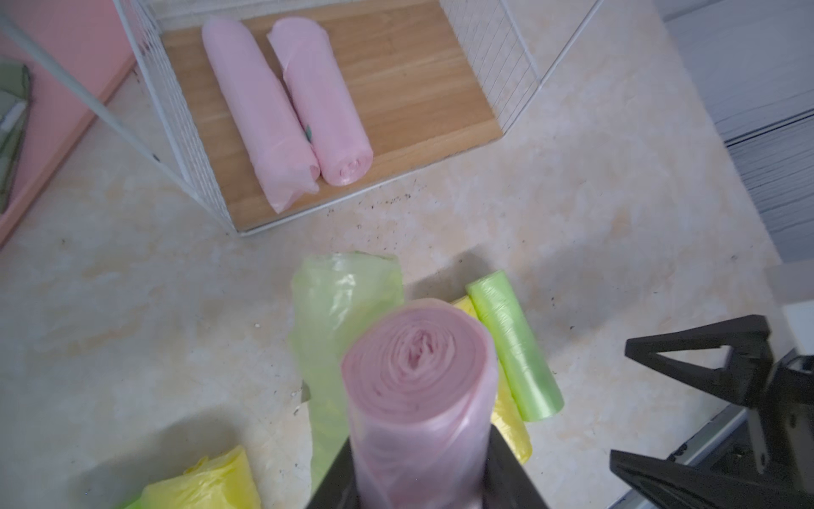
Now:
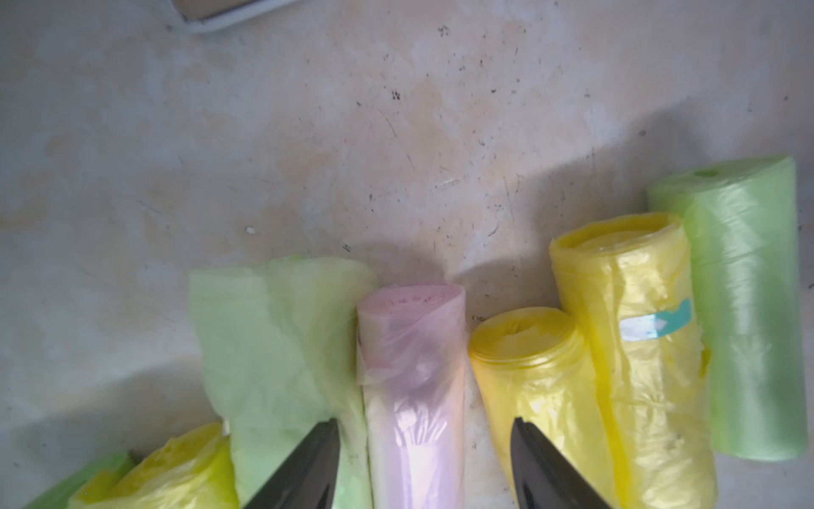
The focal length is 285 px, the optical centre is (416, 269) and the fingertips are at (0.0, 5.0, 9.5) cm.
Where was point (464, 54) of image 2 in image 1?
[369, 234]
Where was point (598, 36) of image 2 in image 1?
[430, 223]
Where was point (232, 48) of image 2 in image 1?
[257, 240]
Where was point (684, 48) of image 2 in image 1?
[470, 225]
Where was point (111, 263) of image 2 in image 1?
[171, 352]
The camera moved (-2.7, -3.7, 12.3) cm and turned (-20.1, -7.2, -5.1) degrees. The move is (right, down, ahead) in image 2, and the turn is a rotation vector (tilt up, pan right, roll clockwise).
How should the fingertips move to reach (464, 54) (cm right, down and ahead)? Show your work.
Match in image 1: (369, 234)
Lens distortion: small, but non-square pixels can throw off triangulation
Depth by eye ~ 12.7 cm
Right of the camera ~ 2.1 cm
Down from the camera ~ -8.9 cm
Offset = (right, down, depth) - fingertips = (2.1, -8.9, 12.7) - (0.0, 5.0, 9.5) = (2.1, -13.9, 3.2) cm
Is that point where the fingertips would close? no
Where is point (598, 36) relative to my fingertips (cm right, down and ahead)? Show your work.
Match in image 1: (430, 223)
Lens distortion: small
With the camera's turn undone = (430, 223) rotated by (20.1, 7.2, 5.1) degrees = (481, 111)
Shift in x = 481 - 598 = -117 px
Pixels from centre = 481 - 416 = 65 px
Depth = (focal length * move right - pixels from centre * move ahead) / shift = (285 * (-2.7) - 65 * 12.3) / (-117) = (-769.5 - 799.5) / (-117) = -1569 / (-117) = 13.4 cm
Right of the camera ~ 8.5 cm
Down from the camera ~ -10.3 cm
Offset = (right, down, depth) - fingertips = (8.5, -10.3, 13.4) - (0.0, 5.0, 9.5) = (8.5, -15.3, 3.9) cm
Is that point where the fingertips would close? no
